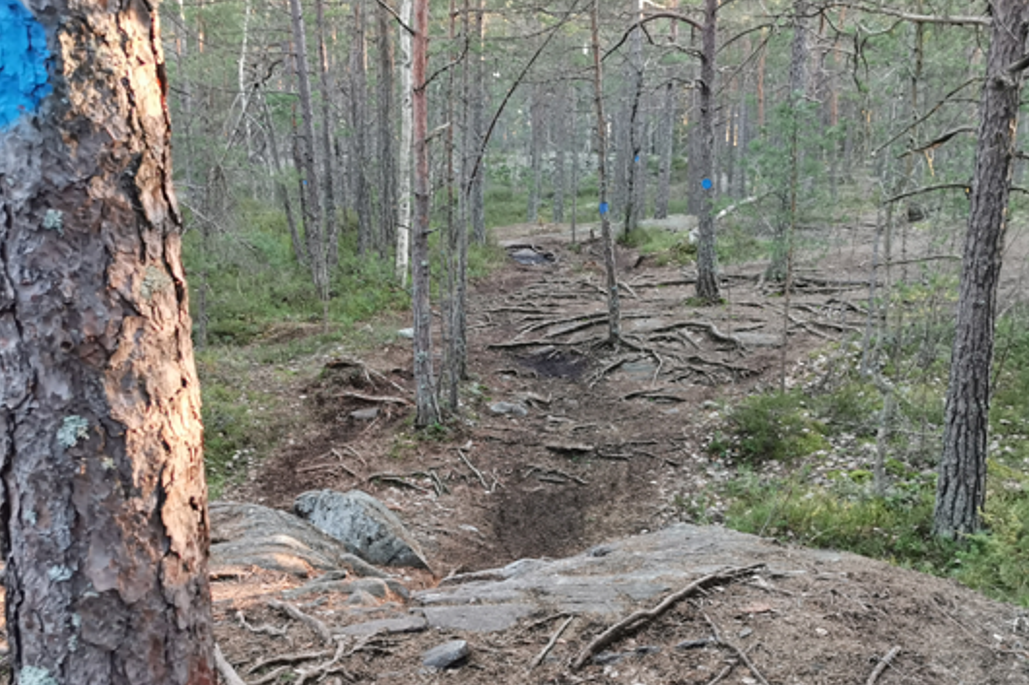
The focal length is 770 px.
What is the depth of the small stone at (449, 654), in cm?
418.8
